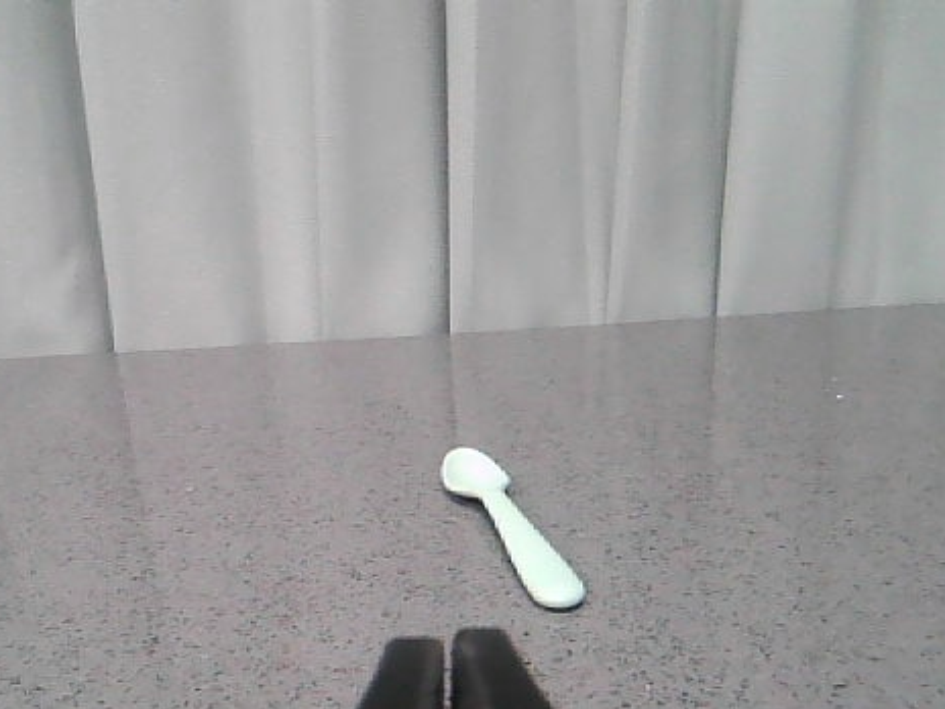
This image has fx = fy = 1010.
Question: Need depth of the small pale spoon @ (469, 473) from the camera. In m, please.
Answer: I'd estimate 0.517 metres.

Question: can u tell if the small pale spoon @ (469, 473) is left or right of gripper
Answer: The answer is right.

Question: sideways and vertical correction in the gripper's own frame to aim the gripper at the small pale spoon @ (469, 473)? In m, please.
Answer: Go 0.022 metres to the right and 0.131 metres down.

